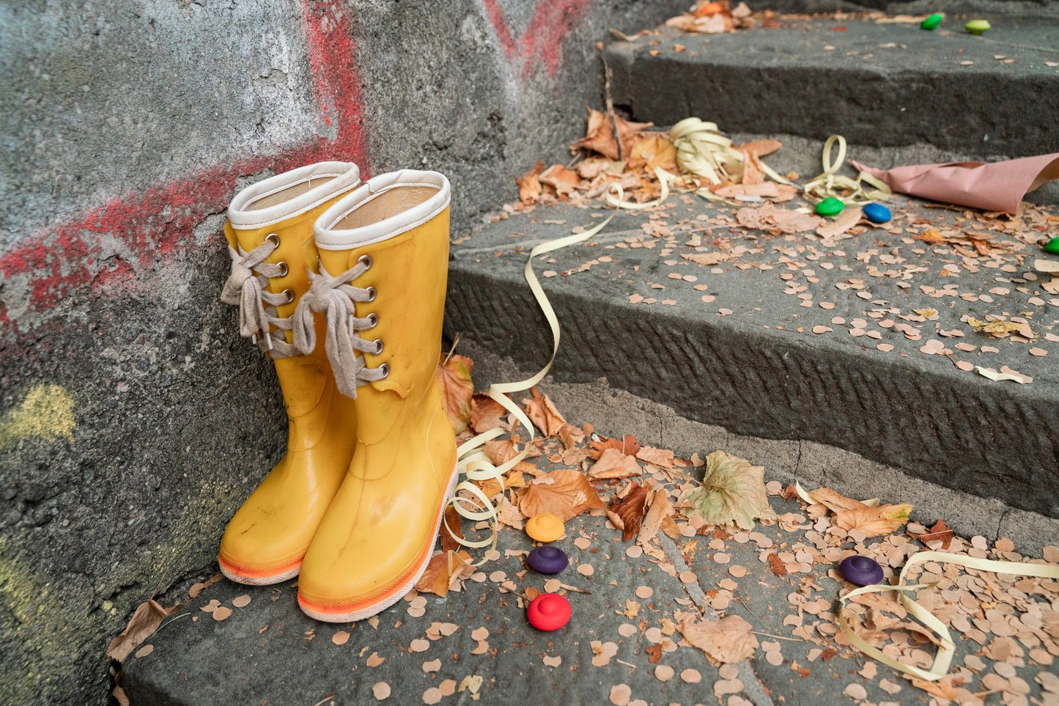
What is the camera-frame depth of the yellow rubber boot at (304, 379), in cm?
51.7
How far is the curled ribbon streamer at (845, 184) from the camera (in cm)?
78.9
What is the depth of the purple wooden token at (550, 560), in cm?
52.4
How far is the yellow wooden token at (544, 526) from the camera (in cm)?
55.3
